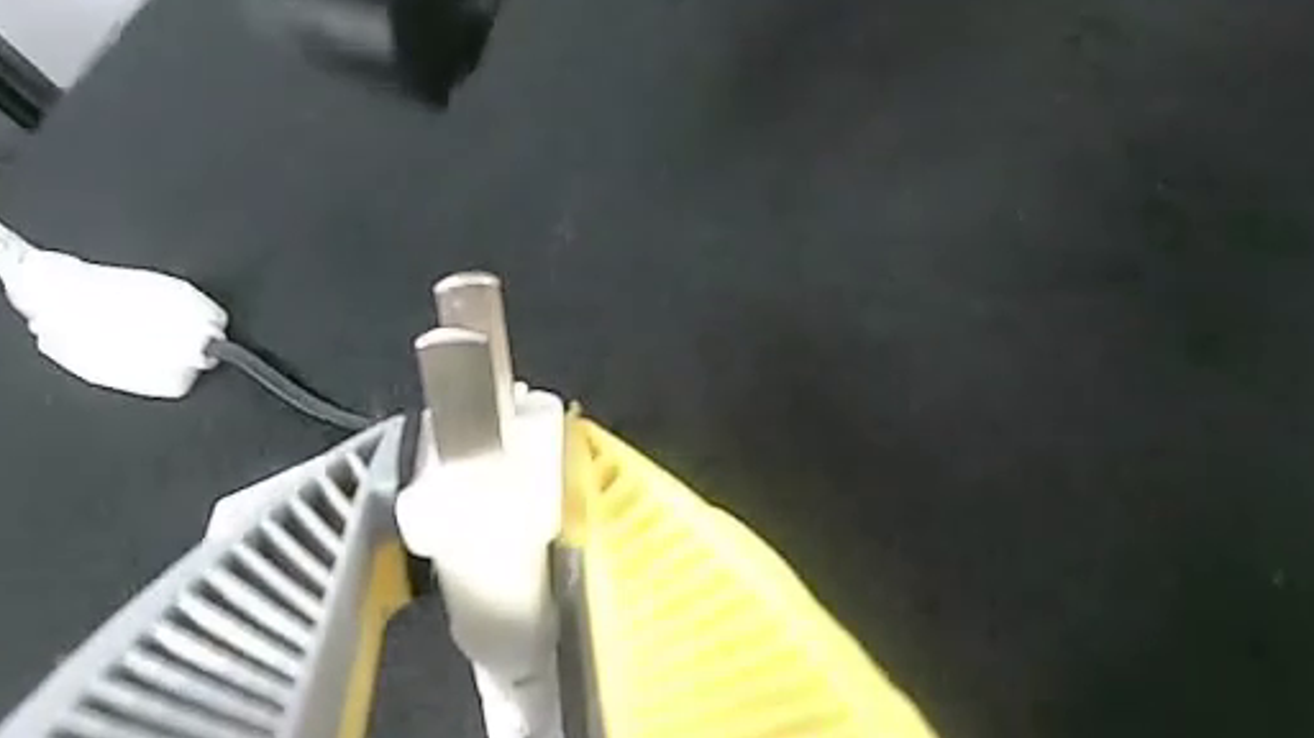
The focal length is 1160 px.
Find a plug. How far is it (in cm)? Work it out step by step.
Location: (493, 549)
Opposite edges: (400, 535), (557, 535)
Apparent span = 557 − 400 = 157 px
Physical span ≈ 1.5 cm
Depth = focal length × physical span ÷ apparent span = 1160 × 1.5 ÷ 157 = 11.1 cm
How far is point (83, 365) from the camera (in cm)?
31.6
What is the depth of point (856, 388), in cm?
20.9
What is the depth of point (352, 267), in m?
0.30
